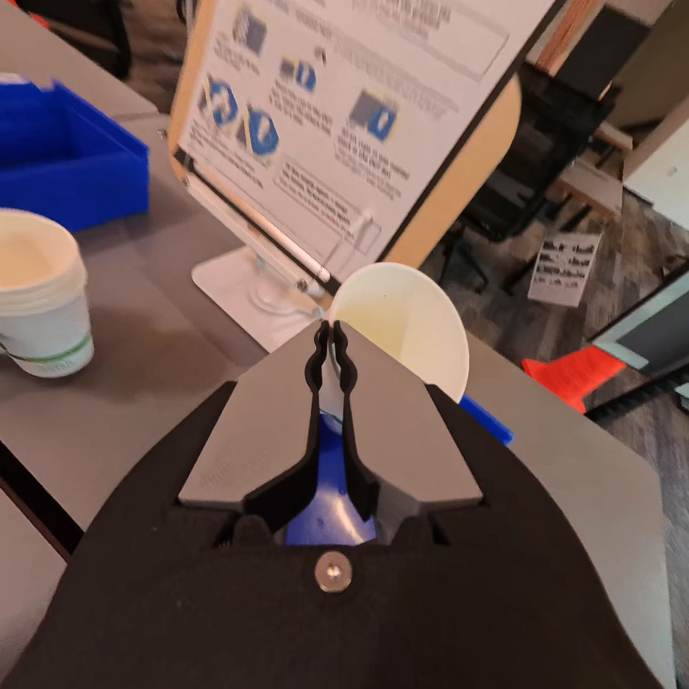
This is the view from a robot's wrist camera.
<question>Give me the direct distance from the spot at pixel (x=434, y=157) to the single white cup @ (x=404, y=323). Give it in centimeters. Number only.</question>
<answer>16.1</answer>
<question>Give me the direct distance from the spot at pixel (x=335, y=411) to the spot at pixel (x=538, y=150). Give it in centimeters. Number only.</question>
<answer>180.8</answer>
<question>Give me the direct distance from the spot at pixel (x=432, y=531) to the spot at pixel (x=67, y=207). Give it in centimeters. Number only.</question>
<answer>57.5</answer>
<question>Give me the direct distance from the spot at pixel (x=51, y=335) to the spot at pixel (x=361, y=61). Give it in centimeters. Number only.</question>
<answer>34.9</answer>
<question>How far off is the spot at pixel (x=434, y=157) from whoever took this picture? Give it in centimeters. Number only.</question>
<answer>26.4</answer>
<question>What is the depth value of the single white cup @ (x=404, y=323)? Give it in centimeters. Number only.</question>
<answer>18.9</answer>
